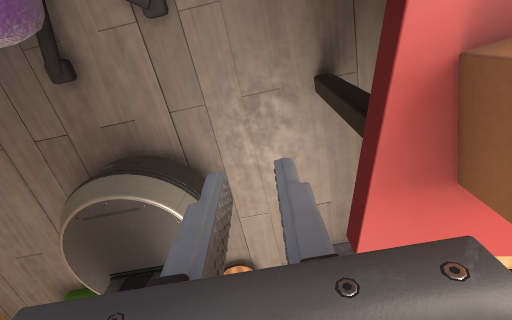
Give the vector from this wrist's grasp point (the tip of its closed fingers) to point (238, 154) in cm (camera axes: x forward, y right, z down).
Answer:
(86.9, -6.4, -3.2)

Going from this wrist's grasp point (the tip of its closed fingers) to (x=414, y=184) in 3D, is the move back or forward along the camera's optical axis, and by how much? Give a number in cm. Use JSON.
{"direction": "forward", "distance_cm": 6.0}

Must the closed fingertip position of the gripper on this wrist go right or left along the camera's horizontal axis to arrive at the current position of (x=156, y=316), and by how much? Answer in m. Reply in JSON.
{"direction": "left", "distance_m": 0.020}

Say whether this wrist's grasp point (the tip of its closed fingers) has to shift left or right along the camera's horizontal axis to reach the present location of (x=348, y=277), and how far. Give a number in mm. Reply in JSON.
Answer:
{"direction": "right", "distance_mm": 21}

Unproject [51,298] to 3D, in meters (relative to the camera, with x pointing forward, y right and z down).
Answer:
(1.348, -1.010, 0.684)

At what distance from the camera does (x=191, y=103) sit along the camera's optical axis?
37.01 inches

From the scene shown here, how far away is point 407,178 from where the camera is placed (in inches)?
8.28

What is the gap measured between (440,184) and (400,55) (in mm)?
108

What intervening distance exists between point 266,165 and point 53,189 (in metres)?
0.852

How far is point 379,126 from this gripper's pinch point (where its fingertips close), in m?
0.106

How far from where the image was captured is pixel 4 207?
112.1 cm

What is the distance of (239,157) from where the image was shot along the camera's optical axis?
1026 mm

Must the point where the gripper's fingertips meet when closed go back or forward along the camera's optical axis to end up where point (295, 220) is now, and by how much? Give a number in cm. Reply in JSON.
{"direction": "back", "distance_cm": 5.6}

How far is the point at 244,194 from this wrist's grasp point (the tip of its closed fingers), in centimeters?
95.2

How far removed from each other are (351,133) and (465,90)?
0.840 meters

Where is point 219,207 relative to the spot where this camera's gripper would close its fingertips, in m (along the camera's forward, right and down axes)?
(-0.030, -0.015, 0.010)

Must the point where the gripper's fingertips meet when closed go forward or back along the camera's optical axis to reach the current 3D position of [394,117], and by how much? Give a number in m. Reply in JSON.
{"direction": "forward", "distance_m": 0.038}

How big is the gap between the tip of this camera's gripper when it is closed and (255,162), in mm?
883

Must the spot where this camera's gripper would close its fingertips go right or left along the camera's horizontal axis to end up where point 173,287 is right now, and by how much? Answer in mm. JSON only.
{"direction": "left", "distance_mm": 18}

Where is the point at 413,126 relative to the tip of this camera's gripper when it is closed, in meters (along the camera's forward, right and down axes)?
(0.040, 0.113, -0.035)
